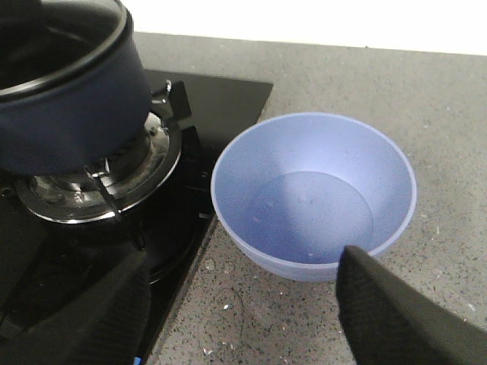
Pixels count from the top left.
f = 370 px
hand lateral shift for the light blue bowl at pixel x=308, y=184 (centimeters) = right: 6.0
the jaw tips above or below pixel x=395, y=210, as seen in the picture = below
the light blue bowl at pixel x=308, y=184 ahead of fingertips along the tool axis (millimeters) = 222
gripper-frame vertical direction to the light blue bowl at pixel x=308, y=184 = down
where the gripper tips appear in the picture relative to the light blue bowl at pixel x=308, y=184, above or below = below
